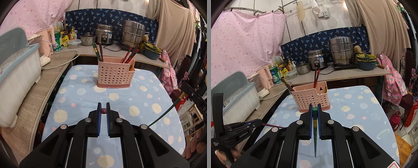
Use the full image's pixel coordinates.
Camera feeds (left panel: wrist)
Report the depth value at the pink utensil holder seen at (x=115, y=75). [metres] Around 0.368 m.
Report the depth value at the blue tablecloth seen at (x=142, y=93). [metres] Around 0.404 m.
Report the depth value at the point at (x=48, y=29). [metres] Around 0.389 m.
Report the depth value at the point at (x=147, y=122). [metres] Around 0.278 m.
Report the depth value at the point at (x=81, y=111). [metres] Around 0.304 m.
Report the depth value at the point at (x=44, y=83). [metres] Around 0.306 m.
